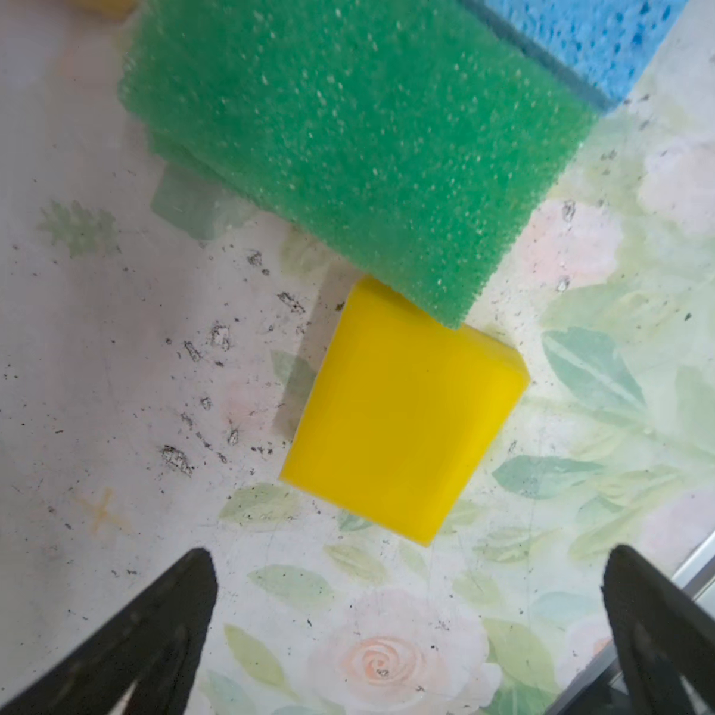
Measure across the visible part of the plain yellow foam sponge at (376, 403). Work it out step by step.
Physical span ~ 6.9 cm
Endpoints: (318, 374), (481, 456)
Span in pixels = sqrt((481 - 318)**2 + (456 - 374)**2) = 182 px
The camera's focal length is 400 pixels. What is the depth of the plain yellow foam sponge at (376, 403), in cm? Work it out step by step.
Depth = focal length * physical span / span in pixels = 400 * 6.9 / 182 = 15.2 cm
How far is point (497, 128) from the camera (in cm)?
10.6
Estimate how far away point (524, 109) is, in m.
0.10
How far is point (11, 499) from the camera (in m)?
0.22
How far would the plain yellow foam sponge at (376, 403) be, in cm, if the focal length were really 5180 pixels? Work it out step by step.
Depth = focal length * physical span / span in pixels = 5180 * 6.9 / 182 = 196.4 cm
